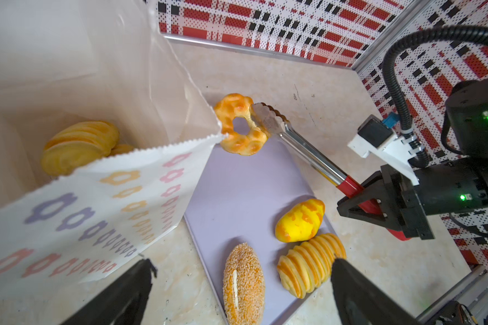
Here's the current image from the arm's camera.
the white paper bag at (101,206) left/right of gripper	Left
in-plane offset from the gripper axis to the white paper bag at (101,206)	6.3cm to the left, then 3.3cm up
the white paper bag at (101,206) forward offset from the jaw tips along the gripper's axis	0.7cm
